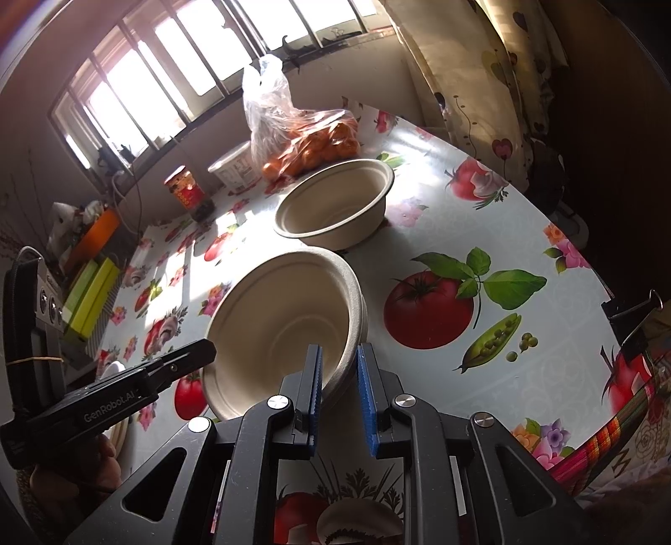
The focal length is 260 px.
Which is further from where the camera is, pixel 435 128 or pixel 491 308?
pixel 435 128

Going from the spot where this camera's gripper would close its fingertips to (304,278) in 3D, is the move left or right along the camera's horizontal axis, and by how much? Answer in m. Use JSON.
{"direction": "left", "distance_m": 0.025}

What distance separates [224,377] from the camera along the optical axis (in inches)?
6.73

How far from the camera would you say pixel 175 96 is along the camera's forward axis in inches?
20.55

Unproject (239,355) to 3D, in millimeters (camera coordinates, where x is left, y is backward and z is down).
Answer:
(76, -191, 56)

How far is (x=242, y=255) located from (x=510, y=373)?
0.341 metres

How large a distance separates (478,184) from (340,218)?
16.3cm

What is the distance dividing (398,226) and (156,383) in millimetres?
244

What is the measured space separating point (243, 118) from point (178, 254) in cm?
41.1

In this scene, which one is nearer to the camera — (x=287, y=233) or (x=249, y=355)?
(x=249, y=355)

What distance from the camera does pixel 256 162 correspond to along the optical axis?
0.447 meters

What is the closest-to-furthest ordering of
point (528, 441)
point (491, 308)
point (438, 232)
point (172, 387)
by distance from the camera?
point (528, 441), point (491, 308), point (438, 232), point (172, 387)

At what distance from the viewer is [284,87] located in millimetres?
301

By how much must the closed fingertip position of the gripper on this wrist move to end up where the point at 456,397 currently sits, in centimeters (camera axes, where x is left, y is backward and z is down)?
(-7.4, -0.8, 3.3)

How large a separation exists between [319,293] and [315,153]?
1.063 feet

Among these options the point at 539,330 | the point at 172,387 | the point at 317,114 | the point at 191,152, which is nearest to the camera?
the point at 539,330

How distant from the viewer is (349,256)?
25.4 centimetres

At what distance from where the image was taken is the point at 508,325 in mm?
146

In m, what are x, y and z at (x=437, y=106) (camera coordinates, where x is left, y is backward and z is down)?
(-0.270, -0.523, -0.471)

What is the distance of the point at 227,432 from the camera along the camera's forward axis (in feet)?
0.218

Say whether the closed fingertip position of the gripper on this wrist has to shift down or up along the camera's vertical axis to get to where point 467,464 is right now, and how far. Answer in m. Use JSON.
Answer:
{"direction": "down", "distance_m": 0.017}

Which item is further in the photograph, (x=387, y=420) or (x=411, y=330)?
(x=411, y=330)

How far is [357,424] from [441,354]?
7.2 cm

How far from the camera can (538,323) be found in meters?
0.136

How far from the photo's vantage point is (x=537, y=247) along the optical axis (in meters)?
0.167

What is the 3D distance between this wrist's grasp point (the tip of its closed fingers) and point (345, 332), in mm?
56

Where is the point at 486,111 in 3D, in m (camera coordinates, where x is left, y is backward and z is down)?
(-0.275, -0.329, -0.315)
